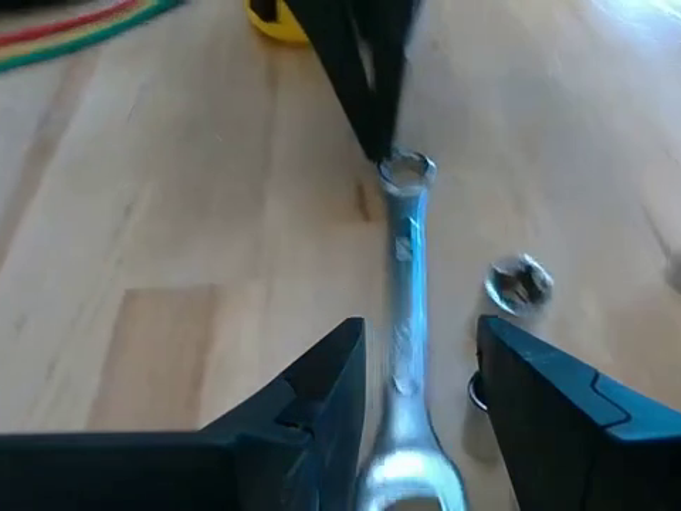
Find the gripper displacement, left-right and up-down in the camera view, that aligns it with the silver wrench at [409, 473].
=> Left: 0.2 inches, down: 1.2 inches.
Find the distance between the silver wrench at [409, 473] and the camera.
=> 4.3 inches.
